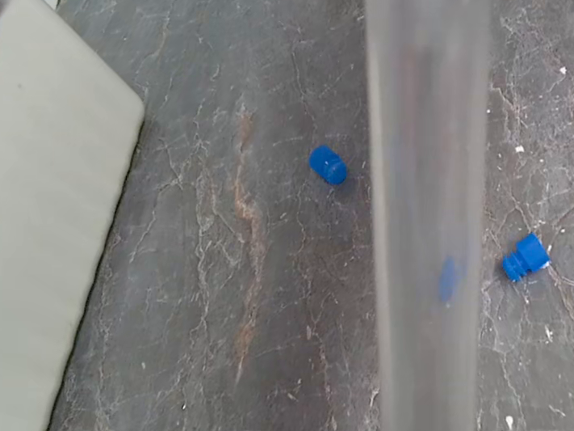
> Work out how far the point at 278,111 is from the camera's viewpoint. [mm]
Its depth is about 381 mm.
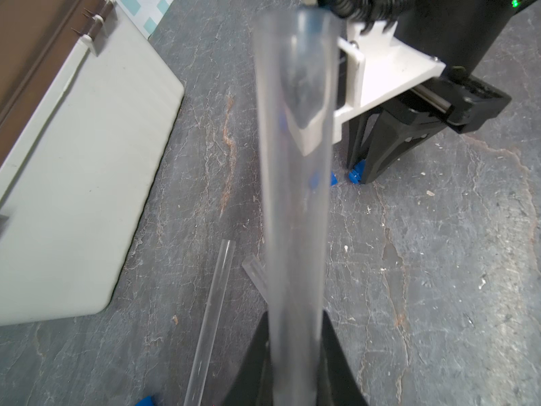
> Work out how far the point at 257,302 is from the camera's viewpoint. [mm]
Its depth is about 220 mm.
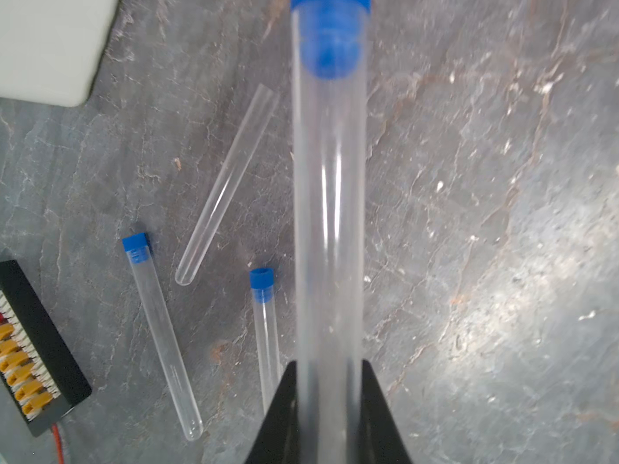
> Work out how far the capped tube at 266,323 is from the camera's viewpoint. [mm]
Its depth is about 221 mm.
